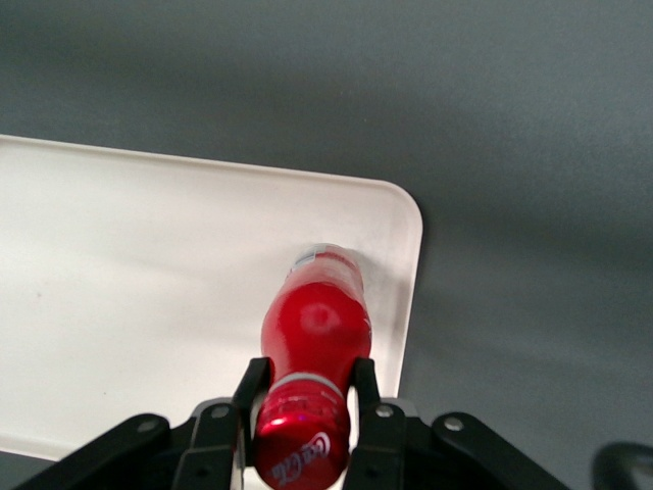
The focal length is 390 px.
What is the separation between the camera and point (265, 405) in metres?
0.117

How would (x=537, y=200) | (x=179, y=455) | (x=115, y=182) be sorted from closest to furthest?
(x=179, y=455) → (x=537, y=200) → (x=115, y=182)

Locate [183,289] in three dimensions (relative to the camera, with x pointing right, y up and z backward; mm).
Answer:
(-121, -36, -320)

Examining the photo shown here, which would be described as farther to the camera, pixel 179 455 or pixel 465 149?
pixel 465 149

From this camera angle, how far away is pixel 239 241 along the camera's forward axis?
12.31 inches

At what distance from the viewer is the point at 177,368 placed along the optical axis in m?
0.326

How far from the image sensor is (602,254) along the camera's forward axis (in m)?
0.293

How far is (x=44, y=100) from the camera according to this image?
0.317 meters

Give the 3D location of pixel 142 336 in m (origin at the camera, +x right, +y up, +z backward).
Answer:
(-0.158, -0.076, -0.326)

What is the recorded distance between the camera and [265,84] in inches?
11.88

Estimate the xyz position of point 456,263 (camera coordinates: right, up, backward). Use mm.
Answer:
(96, -14, -302)

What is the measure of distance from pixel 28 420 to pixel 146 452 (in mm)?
344

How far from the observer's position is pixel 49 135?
1.047 ft

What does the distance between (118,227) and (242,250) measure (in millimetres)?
105

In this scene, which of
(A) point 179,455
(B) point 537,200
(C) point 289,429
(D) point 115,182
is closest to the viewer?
(A) point 179,455

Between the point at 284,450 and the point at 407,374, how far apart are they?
22.3 centimetres

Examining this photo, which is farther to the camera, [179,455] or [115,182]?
[115,182]

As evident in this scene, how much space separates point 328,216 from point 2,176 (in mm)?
275

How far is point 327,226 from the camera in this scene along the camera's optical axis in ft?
1.003

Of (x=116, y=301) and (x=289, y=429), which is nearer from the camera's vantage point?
(x=289, y=429)

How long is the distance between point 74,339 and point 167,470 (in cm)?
31.7

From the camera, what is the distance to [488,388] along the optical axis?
0.308 m

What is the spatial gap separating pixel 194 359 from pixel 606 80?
1.253ft
